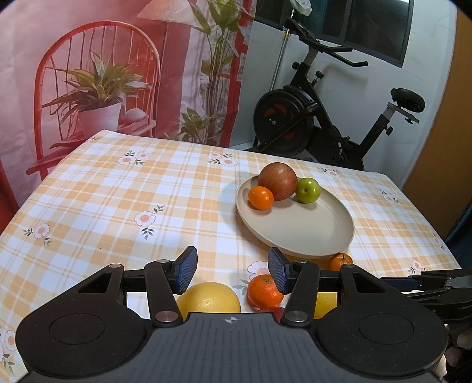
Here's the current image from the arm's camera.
- object width the large red-brown apple at column 277, row 177 (inches): 2.5
- width (the small orange at column 261, row 197) (inches): 1.6
- the small orange at column 261, row 197 distance from lens (inches): 13.1
- lens-to-exercise bike at column 286, row 113 distance (inches): 52.3
